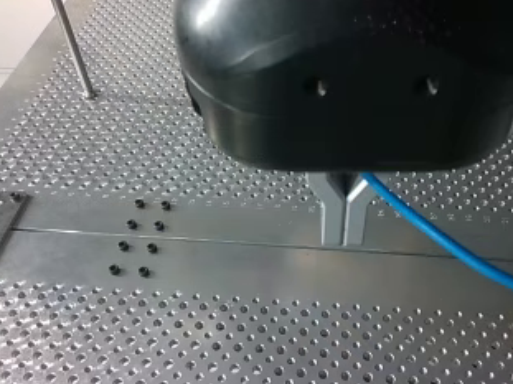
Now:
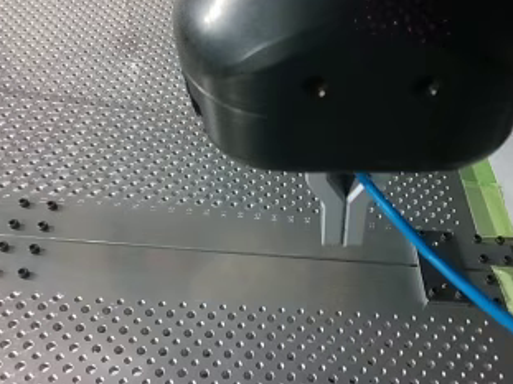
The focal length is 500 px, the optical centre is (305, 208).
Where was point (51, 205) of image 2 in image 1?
[165, 205]
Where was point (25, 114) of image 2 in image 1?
[134, 118]
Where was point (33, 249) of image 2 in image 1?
[151, 248]
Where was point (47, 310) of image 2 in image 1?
[167, 308]
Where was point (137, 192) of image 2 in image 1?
[244, 190]
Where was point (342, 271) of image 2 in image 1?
[458, 268]
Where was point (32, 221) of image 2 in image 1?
[148, 221]
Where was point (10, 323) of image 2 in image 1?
[134, 320]
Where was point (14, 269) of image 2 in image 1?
[135, 268]
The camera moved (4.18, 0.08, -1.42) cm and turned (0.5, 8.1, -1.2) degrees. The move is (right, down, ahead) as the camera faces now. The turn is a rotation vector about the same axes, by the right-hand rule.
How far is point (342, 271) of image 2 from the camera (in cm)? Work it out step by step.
Same point in image 1: (458, 268)
Lens distortion: small
Without the rotation = (458, 268) rotated by (-0.5, -8.1, 1.2) degrees = (382, 273)
Shift in x = 382 - 342 = 40 px
Pixels from centre = 382 - 305 = 77 px
Depth = (focal length * move right - pixels from centre * move ahead) / shift = (500 * 4.18 - 77 * (-1.42)) / 40 = (2090 - (-109.34)) / 40 = 2199.34 / 40 = 55.0 cm
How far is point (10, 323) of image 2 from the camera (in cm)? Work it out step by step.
Same point in image 1: (134, 320)
Lens distortion: small
Without the rotation = (134, 320) rotated by (-0.5, -8.1, 1.2) degrees = (47, 327)
Shift in x = 47 - 10 = 37 px
Pixels from centre = 47 - 305 = -258 px
Depth = (focal length * move right - pixels from centre * move ahead) / shift = (500 * 4.18 - (-258) * (-1.42)) / 37 = (2090 - 366.36) / 37 = 1723.64 / 37 = 46.6 cm
